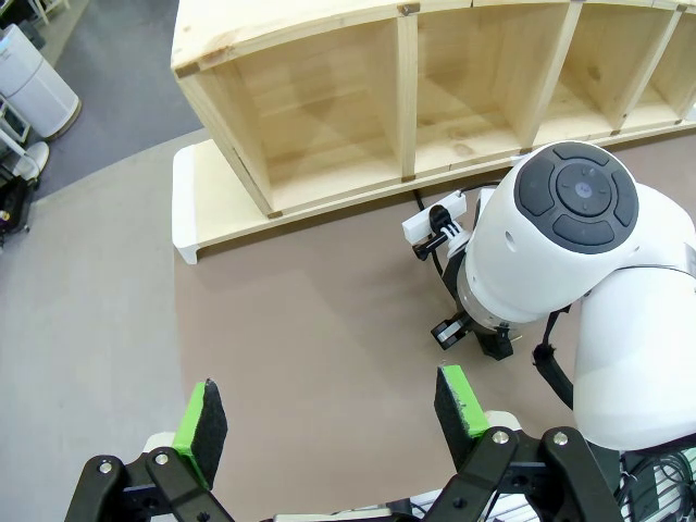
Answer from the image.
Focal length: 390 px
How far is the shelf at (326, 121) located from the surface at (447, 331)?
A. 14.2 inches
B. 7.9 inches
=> A.
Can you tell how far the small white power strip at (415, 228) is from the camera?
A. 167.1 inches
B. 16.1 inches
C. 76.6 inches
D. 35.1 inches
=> B.
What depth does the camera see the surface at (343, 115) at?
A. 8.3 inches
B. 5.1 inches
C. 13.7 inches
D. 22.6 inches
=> D.
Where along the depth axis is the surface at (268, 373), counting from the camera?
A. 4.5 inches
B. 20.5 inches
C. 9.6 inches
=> B.
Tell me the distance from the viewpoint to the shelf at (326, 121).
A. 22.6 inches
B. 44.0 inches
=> A.
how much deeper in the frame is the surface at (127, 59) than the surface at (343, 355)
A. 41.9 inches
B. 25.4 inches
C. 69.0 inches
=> A.
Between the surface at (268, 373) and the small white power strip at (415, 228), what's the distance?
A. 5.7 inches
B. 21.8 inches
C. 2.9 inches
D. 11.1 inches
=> D.
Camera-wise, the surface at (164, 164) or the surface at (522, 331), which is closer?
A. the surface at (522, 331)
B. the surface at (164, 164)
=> A.
